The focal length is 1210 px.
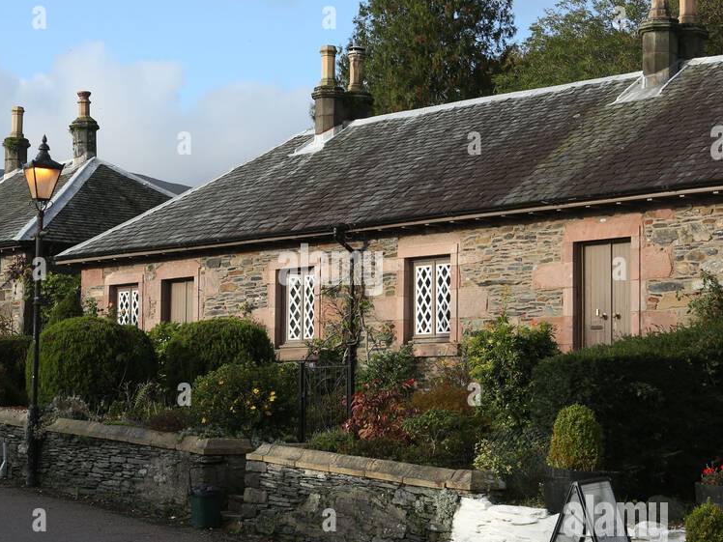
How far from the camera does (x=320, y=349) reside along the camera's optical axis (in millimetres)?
19752

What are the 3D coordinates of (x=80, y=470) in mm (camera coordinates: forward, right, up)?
(15993, -3763, -2680)

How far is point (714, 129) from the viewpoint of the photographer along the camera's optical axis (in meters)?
17.1

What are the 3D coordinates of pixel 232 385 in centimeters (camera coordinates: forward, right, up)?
(1539, -165, -146)

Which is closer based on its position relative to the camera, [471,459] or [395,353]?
[471,459]

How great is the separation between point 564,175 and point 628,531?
8.48 meters

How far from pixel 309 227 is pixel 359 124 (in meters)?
5.51

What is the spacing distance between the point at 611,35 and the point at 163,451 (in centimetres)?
2934

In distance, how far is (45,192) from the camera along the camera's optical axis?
53.1 feet

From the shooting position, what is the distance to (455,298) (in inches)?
735

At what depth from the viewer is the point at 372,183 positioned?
69.8 ft

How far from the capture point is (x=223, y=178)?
25.7 metres

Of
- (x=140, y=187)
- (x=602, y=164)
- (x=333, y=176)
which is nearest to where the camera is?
(x=602, y=164)

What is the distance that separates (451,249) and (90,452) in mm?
6385

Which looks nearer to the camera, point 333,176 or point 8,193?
point 333,176

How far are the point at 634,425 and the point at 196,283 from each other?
40.9ft

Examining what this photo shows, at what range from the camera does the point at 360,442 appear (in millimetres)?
13505

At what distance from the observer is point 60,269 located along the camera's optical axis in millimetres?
27694

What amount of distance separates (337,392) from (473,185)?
4678mm

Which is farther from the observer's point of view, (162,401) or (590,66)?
(590,66)

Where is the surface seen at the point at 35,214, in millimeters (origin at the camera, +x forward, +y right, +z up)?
(29514, -8017, 1378)

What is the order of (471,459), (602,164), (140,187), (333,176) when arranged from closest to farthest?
(471,459), (602,164), (333,176), (140,187)

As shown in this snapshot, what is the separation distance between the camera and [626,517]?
1054 centimetres
